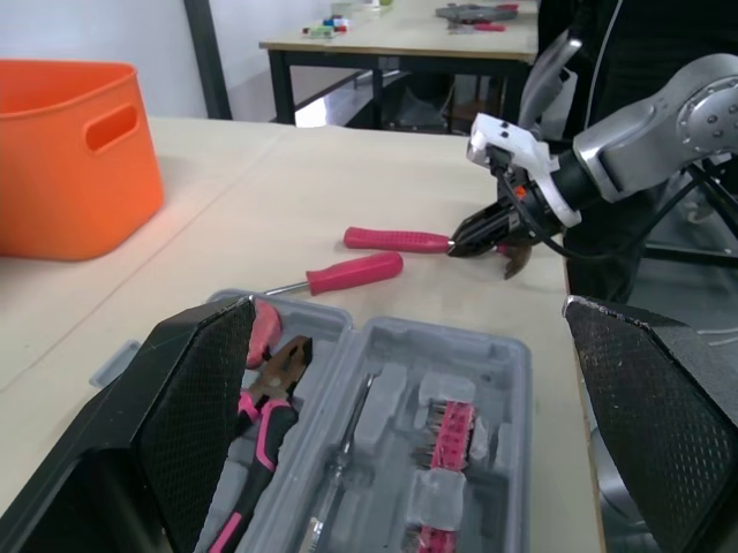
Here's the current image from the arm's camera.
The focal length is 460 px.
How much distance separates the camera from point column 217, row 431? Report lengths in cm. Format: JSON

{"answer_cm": 7.7}

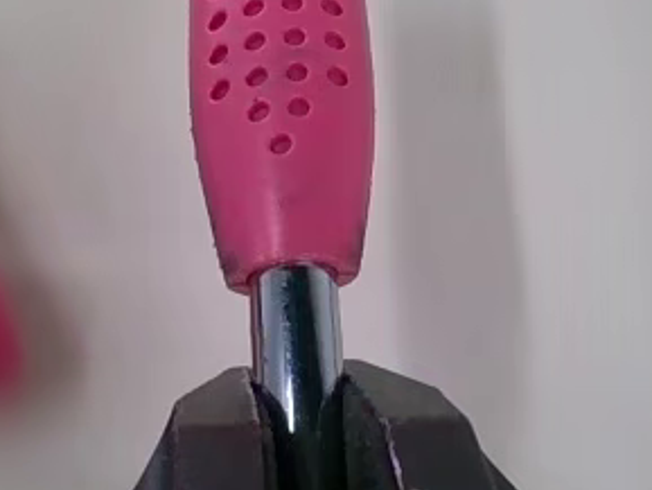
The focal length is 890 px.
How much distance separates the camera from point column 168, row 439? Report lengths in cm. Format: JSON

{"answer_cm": 7.4}

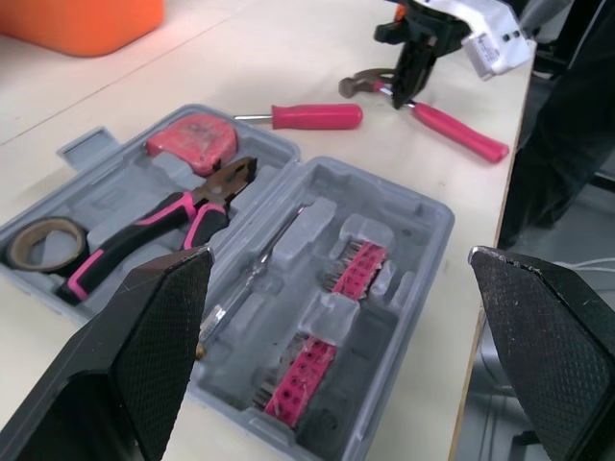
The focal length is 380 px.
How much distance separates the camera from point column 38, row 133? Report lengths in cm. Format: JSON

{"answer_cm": 31.3}

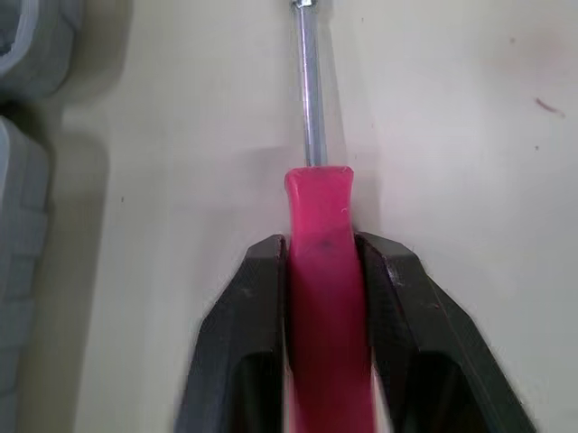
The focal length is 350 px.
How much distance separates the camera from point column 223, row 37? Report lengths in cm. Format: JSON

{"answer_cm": 11.4}

